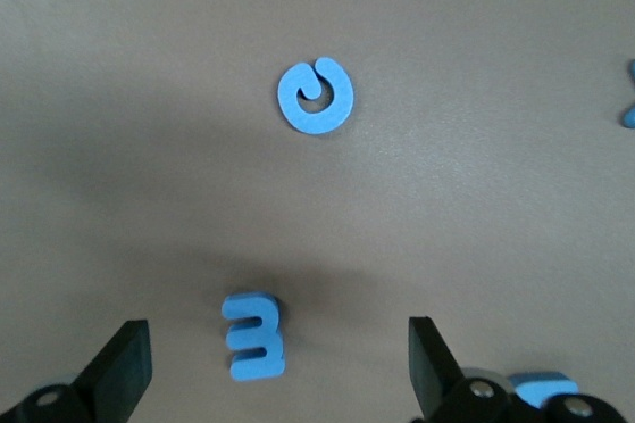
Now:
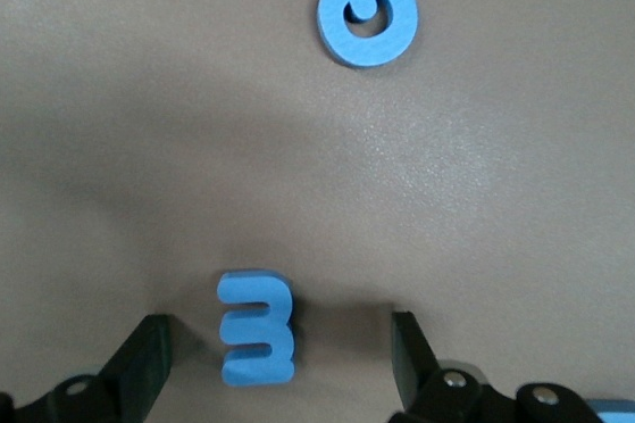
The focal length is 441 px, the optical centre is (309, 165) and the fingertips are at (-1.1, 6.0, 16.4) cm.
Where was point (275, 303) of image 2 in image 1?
[266, 317]
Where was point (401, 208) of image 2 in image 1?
[357, 228]
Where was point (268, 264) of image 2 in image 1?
[258, 284]
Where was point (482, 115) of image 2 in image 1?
[412, 164]
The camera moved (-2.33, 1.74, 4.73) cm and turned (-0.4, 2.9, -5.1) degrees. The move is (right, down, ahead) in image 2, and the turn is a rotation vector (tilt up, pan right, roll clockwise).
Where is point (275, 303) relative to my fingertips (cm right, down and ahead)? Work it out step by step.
In image 1: (266, 317)
Lens distortion: small
With the camera's turn undone = (266, 317) rotated by (0.4, -2.9, 5.1) degrees = (230, 309)
Disparity in x = 230 - 275 = -45 px
Pixels from centre = 230 - 309 = -79 px
Depth = (focal length * move right - pixels from centre * move ahead) / disparity = (441 * (-2.33) - (-79) * 4.73) / (-45) = (-1027.53 - (-373.67)) / (-45) = -653.86 / (-45) = 14.5 cm
Right of the camera = (x - centre x) * depth / focal length = (275 - 309) * 14.5 / 441 = -1.1 cm
Down from the camera = (y - centre y) * depth / focal length = (303 - 165) * 14.5 / 441 = 4.5 cm
Offset = (right, down, depth) - fingertips = (-1.1, 4.5, 14.5) - (-1.1, 6.0, 16.4) = (0.0, -1.5, -1.9) cm
Between the fingers? maybe
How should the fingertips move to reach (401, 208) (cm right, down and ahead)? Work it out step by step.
In image 1: (357, 228)
Lens distortion: small
With the camera's turn undone = (357, 228) rotated by (0.4, -2.9, 5.1) degrees = (329, 228)
Disparity in x = 329 - 401 = -72 px
Pixels from centre = 329 - 309 = 20 px
Depth = (focal length * move right - pixels from centre * move ahead) / disparity = (441 * (-2.33) - 20 * 4.73) / (-72) = (-1027.53 - 94.6) / (-72) = -1122.13 / (-72) = 15.6 cm
Right of the camera = (x - centre x) * depth / focal length = (401 - 309) * 15.6 / 441 = 3.3 cm
Down from the camera = (y - centre y) * depth / focal length = (208 - 165) * 15.6 / 441 = 1.5 cm
Offset = (right, down, depth) - fingertips = (3.3, 1.5, 15.6) - (-1.1, 6.0, 16.4) = (4.4, -4.5, -0.8) cm
Between the fingers? no
